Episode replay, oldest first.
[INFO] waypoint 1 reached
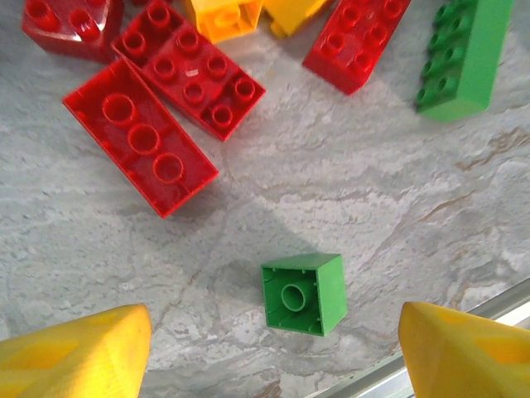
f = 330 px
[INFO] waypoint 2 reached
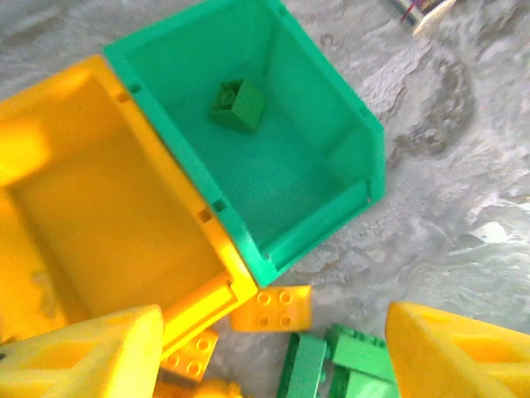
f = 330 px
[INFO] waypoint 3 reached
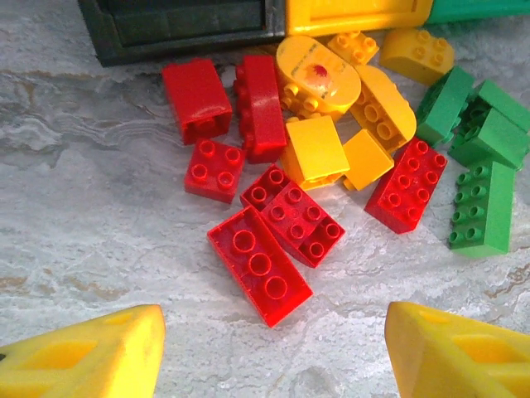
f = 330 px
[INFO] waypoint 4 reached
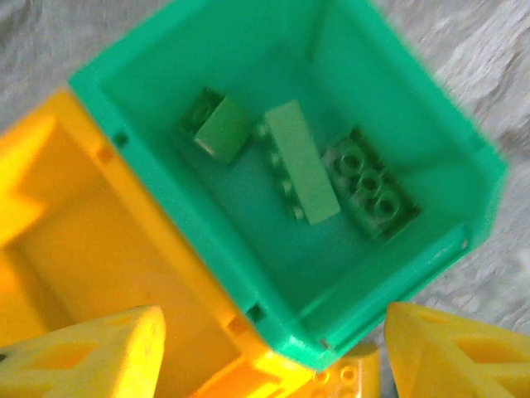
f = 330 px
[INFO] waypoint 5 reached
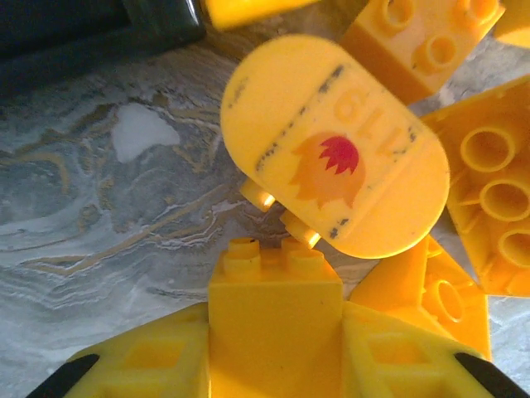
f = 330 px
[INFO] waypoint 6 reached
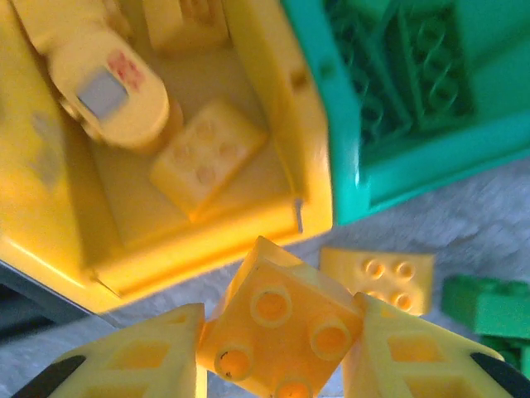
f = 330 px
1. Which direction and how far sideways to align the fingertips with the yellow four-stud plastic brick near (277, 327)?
1 mm right
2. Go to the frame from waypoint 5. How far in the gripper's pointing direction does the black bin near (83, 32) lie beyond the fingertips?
9 mm
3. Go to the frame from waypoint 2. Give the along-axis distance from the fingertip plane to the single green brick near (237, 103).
193 mm
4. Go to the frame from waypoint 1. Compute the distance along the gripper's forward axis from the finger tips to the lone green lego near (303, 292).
49 mm
